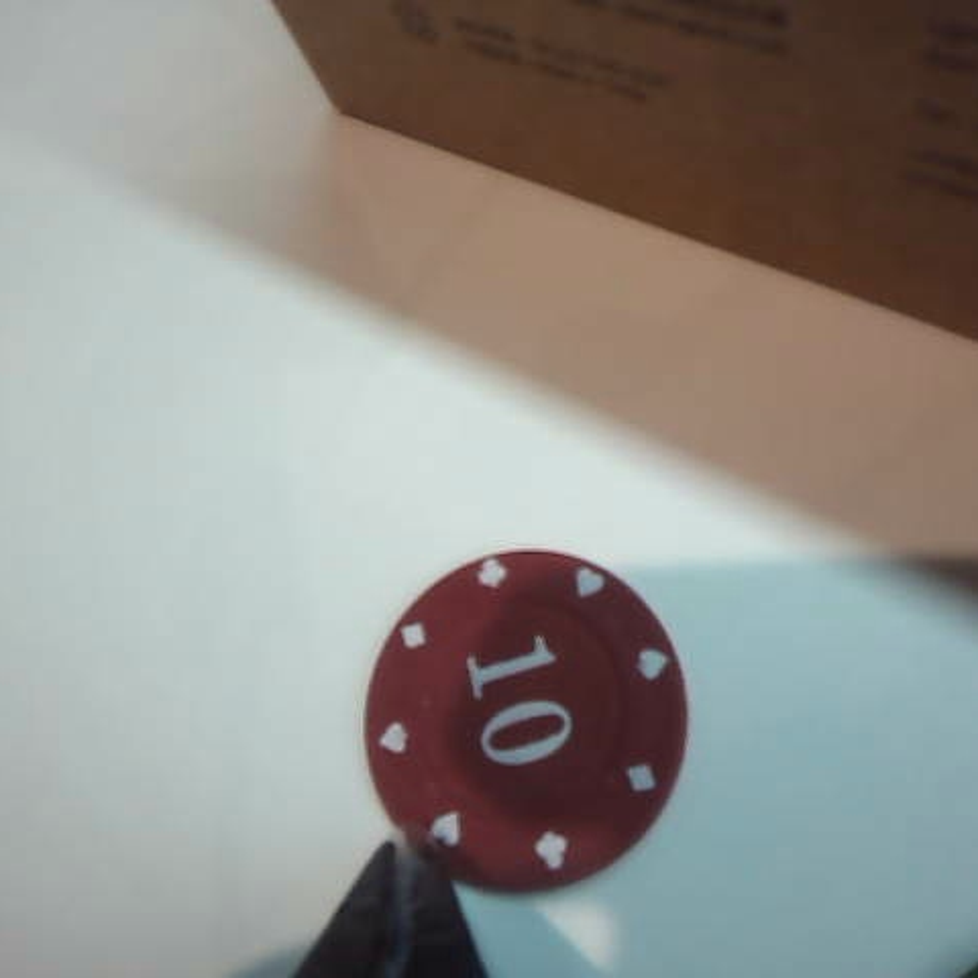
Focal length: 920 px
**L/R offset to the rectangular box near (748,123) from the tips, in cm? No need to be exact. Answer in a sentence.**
Measured sideways from the fingers, the position of the rectangular box near (748,123) is 3 centimetres right.

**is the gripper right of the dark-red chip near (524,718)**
No

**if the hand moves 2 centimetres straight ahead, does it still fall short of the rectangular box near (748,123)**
Yes

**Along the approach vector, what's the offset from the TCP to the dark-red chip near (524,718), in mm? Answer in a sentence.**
To be level with the dark-red chip near (524,718), the gripper must still advance 16 millimetres.

